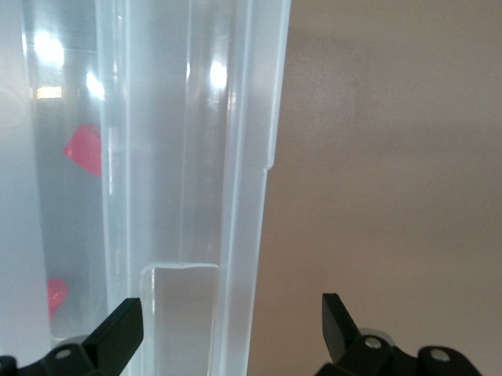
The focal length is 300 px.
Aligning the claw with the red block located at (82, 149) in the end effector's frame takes 14.9 centimeters to the left and 8.3 centimeters up.
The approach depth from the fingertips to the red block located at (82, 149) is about 13.3 centimeters.
